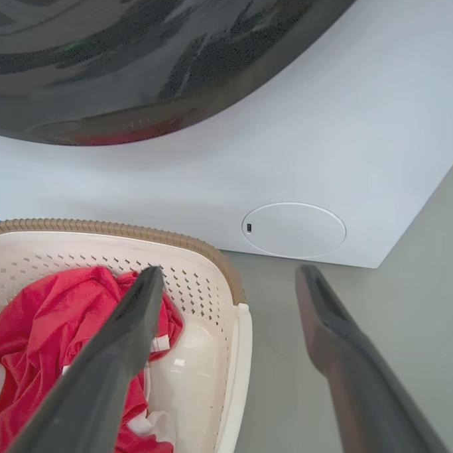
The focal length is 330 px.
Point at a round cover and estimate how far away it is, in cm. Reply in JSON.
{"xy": [293, 229], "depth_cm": 33.6}
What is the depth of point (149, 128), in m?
0.203
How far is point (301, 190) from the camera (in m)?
0.281
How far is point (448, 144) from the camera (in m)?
0.214
